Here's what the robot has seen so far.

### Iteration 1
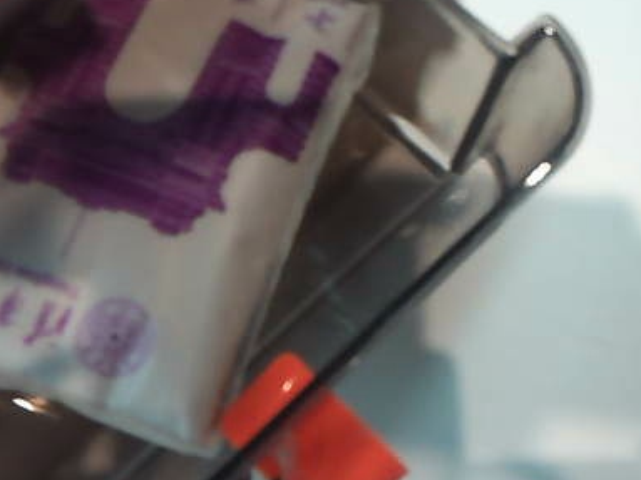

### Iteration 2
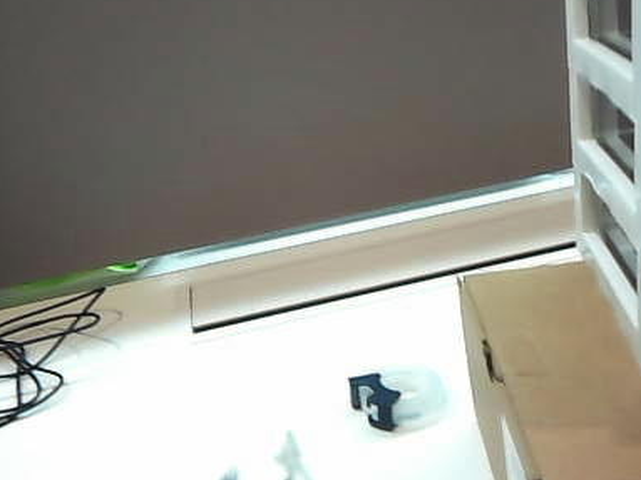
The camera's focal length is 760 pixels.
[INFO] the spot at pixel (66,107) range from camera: 0.653 m
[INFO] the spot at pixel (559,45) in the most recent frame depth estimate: 0.688 m
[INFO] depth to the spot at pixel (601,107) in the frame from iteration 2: 0.332 m
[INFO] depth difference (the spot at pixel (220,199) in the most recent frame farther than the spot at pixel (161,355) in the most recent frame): 0.148 m
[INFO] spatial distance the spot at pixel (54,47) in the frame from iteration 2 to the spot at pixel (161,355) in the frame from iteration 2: 0.278 m
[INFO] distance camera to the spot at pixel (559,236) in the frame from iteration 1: 0.241 m
